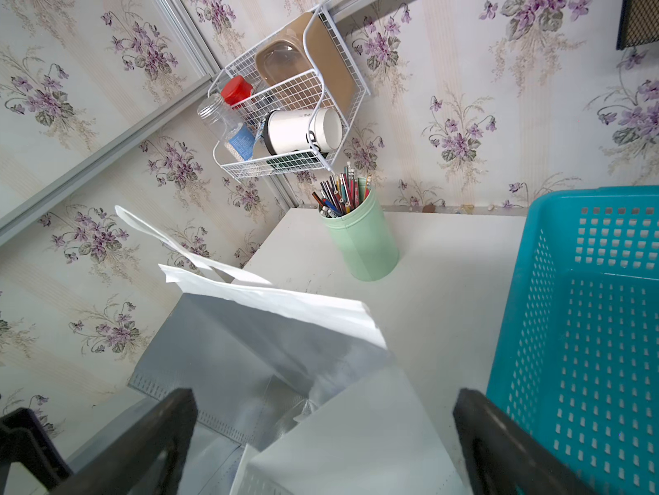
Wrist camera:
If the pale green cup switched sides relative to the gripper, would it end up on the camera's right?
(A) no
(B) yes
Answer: A
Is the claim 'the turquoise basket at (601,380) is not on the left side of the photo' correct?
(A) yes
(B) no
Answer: A
